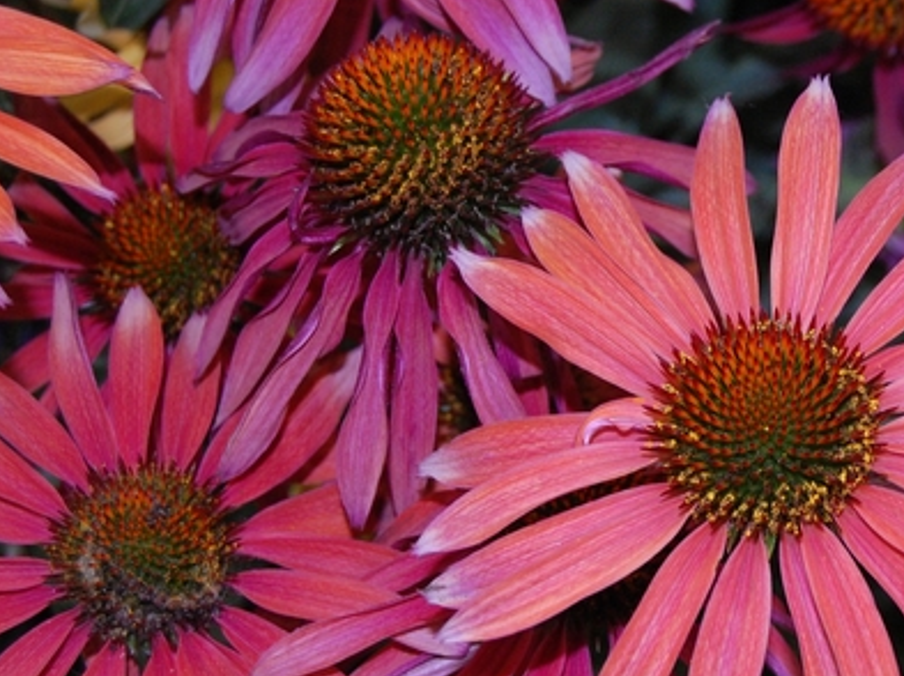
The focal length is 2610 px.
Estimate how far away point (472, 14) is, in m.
0.374
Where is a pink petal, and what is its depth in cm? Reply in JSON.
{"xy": [725, 674], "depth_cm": 34.1}
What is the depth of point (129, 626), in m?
0.382
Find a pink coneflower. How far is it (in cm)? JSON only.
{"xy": [769, 454], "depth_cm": 35.9}
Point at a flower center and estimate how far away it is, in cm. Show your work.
Pixel: (419, 146)
Edges: (307, 148), (532, 143)
Apparent size = √((532 − 307)² + (148 − 143)²) = 225 px
Actual size ≈ 3.2 cm
Depth = focal length × actual size ÷ apparent size = 2610 × 3.2 ÷ 225 = 37.1 cm
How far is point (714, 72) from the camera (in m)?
0.476
